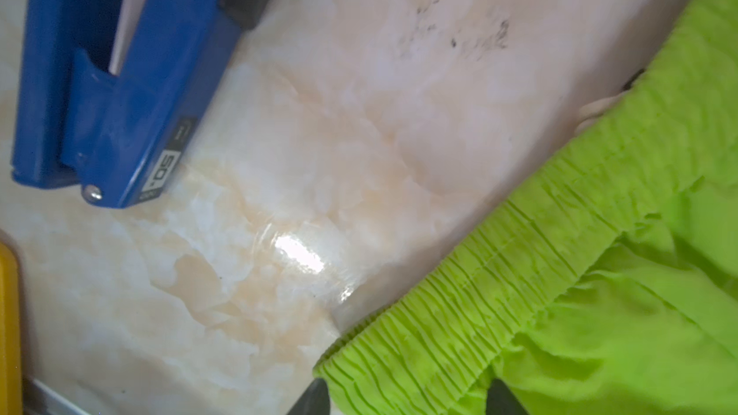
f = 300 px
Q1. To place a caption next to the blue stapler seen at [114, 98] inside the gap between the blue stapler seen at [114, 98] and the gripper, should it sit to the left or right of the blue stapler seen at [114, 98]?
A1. right

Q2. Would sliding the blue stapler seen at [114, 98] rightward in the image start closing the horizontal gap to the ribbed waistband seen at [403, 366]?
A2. yes

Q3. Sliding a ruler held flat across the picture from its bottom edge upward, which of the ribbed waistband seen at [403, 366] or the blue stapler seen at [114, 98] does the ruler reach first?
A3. the ribbed waistband

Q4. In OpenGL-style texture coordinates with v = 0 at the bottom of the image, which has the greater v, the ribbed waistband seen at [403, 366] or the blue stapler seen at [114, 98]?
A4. the blue stapler

